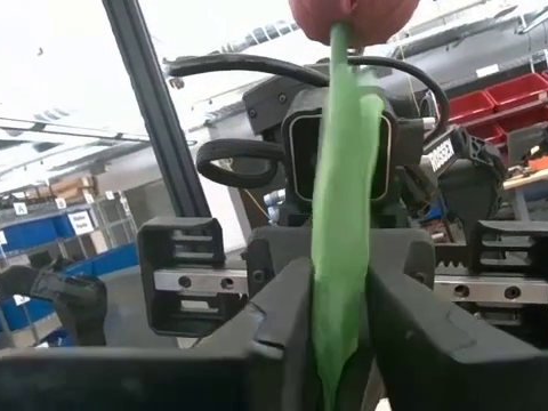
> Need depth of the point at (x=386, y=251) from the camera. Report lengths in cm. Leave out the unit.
13.5
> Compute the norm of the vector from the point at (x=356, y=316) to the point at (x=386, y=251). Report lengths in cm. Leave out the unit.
4.7
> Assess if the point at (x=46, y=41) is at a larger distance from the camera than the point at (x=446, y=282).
Yes
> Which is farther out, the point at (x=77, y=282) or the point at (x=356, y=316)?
point at (x=77, y=282)
